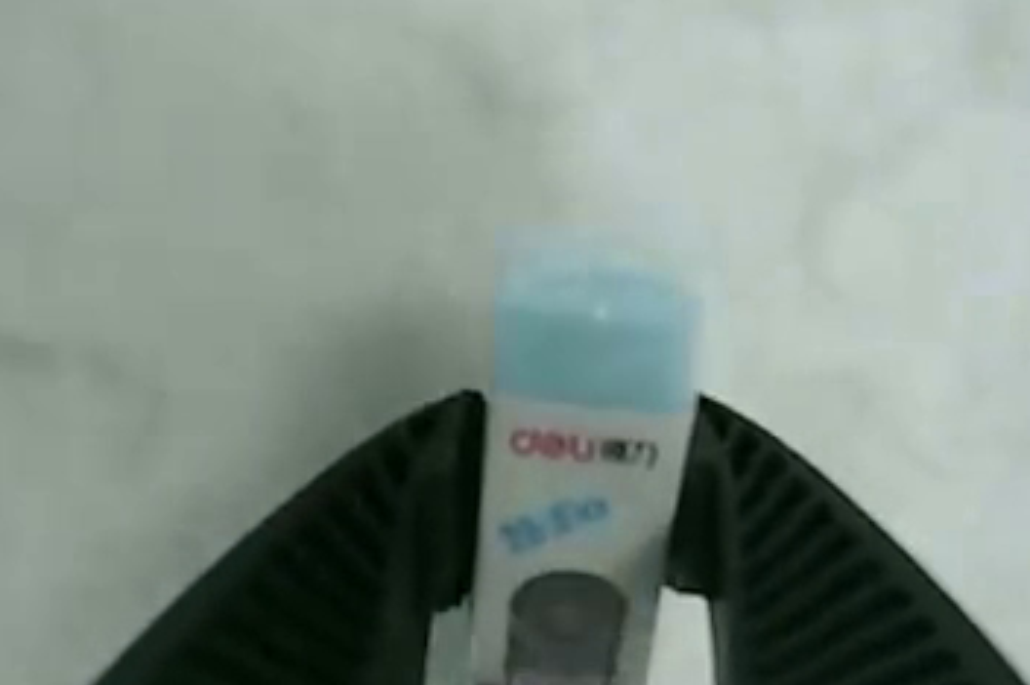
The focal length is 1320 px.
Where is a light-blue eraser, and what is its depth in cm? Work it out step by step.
Pixel: (574, 560)
Opposite edges: (474, 573), (658, 592)
Apparent size = √((658 − 474)² + (592 − 573)²) = 185 px
True size ≈ 1.7 cm
Depth = focal length × true size ÷ apparent size = 1320 × 1.7 ÷ 185 = 12.1 cm
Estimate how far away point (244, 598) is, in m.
0.10
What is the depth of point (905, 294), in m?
0.15
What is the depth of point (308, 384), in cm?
14.5
